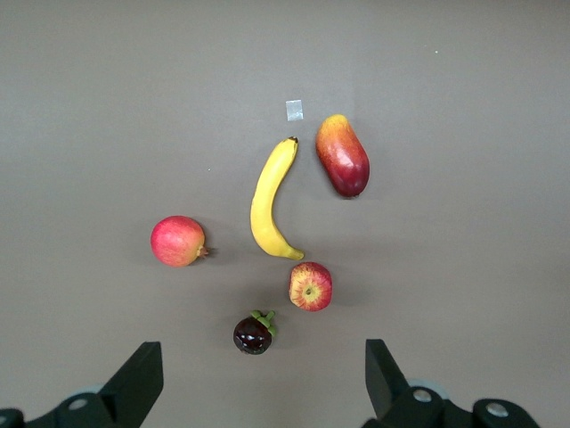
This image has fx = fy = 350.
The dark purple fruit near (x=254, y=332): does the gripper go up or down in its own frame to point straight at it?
down
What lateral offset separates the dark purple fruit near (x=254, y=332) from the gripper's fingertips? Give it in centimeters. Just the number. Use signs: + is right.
-4.2
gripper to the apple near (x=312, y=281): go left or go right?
right
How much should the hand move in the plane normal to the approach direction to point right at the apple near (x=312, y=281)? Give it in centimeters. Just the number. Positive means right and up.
[4.5, -5.9]
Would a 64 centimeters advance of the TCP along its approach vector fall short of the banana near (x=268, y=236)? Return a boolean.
false
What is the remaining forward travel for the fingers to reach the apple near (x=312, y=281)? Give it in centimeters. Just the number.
33.4
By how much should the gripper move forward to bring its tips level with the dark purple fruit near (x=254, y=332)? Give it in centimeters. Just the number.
35.5
